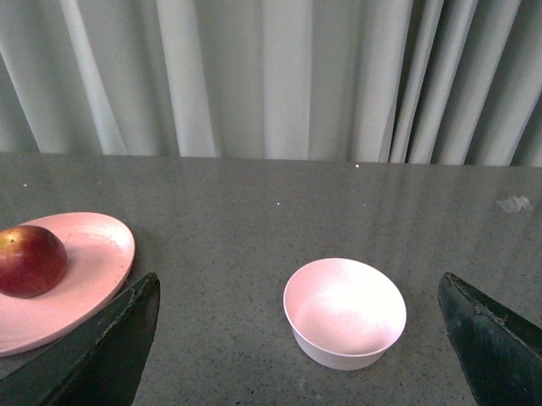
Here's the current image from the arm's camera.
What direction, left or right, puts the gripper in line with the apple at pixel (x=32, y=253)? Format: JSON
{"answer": "left"}
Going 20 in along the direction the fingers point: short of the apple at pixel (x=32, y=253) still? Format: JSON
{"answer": false}
